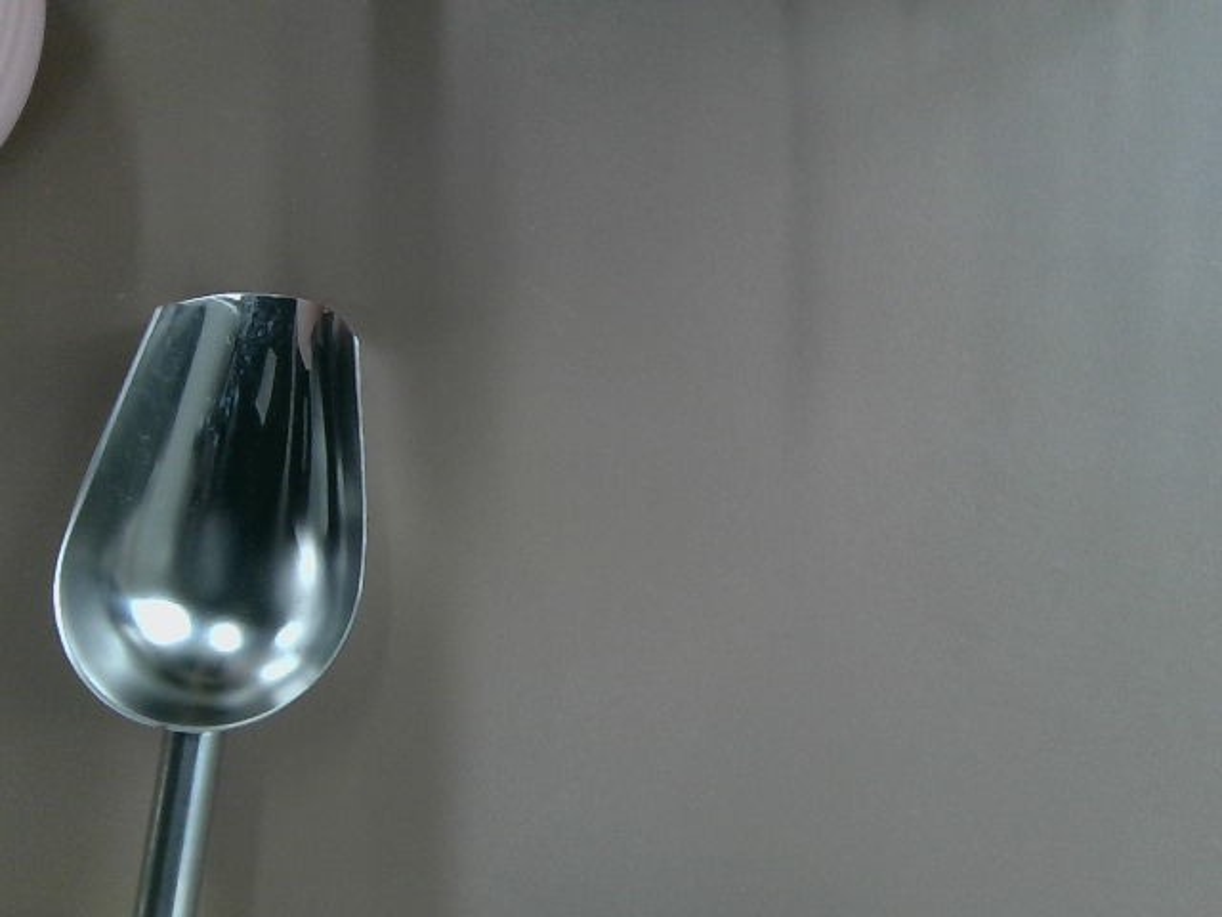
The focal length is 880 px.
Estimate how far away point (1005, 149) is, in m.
0.329
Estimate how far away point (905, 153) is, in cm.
32.8
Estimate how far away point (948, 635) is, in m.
0.337
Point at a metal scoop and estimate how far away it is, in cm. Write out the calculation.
Location: (212, 535)
Edge pixels: (60, 551), (339, 649)
Size in the image = sqrt((339 - 60)**2 + (649 - 551)**2) = 296 px
Real size ~ 9.7 cm
Depth = focal length * real size / size in the image = 880 * 9.7 / 296 = 28.8 cm
